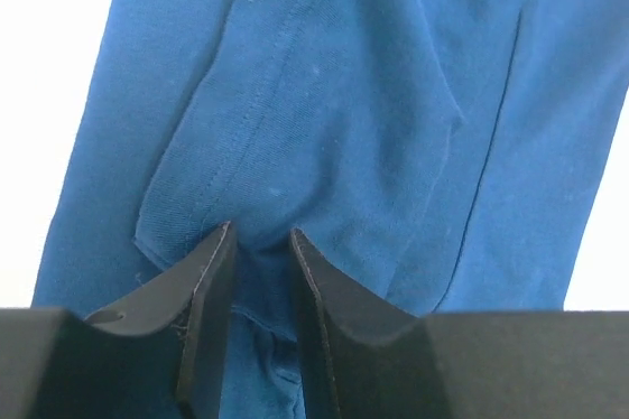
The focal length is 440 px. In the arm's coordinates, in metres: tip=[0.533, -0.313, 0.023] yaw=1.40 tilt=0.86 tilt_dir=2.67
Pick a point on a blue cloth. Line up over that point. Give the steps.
Blue cloth: at (390, 83)
Spot straight below the gripper: (250, 232)
Error right in the picture ≈ 0.056 m
Error up in the picture ≈ 0.055 m
Picture right, in the arm's axes = (cos(yaw), sin(yaw)) = (cos(1.40), sin(1.40)) = (0.170, 0.985)
Picture up, in the arm's axes = (-sin(yaw), cos(yaw)) = (-0.985, 0.170)
Move = error right · picture right + error up · picture up = 0.056 · (0.170, 0.985) + 0.055 · (-0.985, 0.170) = (-0.045, 0.065) m
Target = tip + move = (0.533, -0.313) + (-0.045, 0.065) = (0.488, -0.248) m
Length of the move = √((-0.045)² + 0.065²) = 0.079 m
Lined up before the move (within 0.02 m)? 0.079 ≥ 0.02, so no
